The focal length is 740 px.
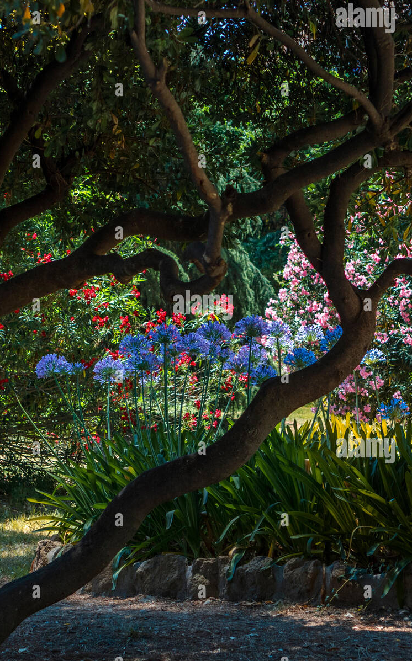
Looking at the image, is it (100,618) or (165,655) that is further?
(100,618)

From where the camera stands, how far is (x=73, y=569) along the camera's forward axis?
3167 millimetres

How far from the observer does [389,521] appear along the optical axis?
4.47 meters

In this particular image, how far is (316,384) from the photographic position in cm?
338

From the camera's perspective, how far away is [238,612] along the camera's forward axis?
14.0 ft

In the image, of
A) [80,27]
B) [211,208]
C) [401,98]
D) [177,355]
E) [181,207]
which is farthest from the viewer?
[181,207]

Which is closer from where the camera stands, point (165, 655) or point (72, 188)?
point (165, 655)

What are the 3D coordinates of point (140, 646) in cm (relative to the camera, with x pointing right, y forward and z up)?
(-32, 360, -155)

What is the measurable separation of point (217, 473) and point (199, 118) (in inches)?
132

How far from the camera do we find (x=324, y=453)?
16.3ft

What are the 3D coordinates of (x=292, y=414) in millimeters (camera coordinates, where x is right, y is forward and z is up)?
(2260, 19181, -2188)

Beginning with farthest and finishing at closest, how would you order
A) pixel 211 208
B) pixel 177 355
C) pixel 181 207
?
pixel 181 207, pixel 177 355, pixel 211 208

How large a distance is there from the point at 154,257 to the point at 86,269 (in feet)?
1.72

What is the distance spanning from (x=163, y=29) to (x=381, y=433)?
327 cm

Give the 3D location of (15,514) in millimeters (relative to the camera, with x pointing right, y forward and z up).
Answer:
(-2130, 8247, -2061)

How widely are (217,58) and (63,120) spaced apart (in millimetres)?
1106

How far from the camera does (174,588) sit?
472 cm

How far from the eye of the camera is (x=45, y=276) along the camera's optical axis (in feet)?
13.1

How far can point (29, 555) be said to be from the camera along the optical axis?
651 centimetres

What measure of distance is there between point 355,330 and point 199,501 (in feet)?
6.86

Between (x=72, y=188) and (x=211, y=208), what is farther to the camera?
(x=72, y=188)

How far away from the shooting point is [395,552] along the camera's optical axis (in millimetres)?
4453

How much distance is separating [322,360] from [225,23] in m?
2.57
